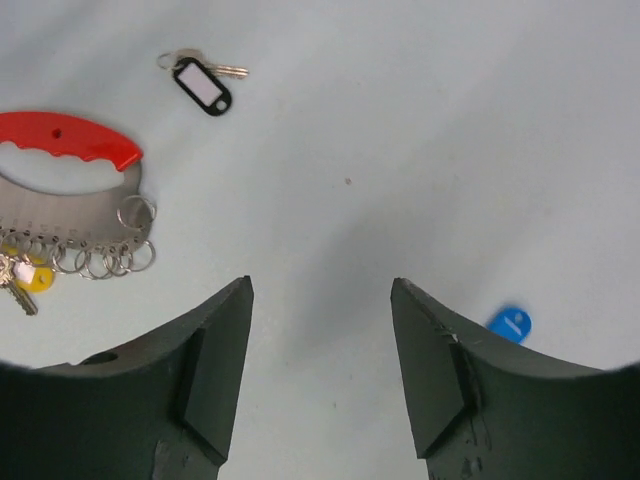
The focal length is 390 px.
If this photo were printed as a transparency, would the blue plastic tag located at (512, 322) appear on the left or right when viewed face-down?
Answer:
left
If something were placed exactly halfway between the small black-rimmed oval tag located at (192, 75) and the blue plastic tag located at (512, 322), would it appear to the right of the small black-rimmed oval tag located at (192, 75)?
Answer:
yes
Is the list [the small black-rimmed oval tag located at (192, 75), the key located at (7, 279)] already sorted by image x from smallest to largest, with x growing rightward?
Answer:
no
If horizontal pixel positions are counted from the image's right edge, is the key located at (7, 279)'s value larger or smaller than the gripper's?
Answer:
larger
